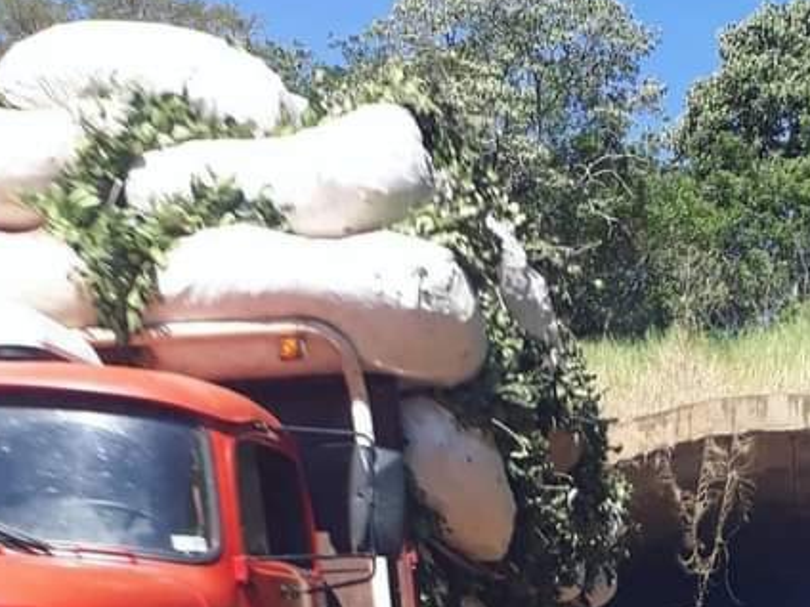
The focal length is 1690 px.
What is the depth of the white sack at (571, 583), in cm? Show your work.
Edge pixels: (575, 563), (568, 603)
Real span ≈ 26.2 cm
Span in the image = √((575 − 568)² + (603 − 563)²) = 41 px
Depth = focal length × real span / span in the image = 1690 × 26.2 / 41 = 1080.0 cm
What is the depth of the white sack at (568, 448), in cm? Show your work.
Edge pixels: (565, 428), (565, 473)
Real span ≈ 27.7 cm
Span in the image = 473 − 428 = 45 px
Depth = focal length × real span / span in the image = 1690 × 27.7 / 45 = 1040.3 cm
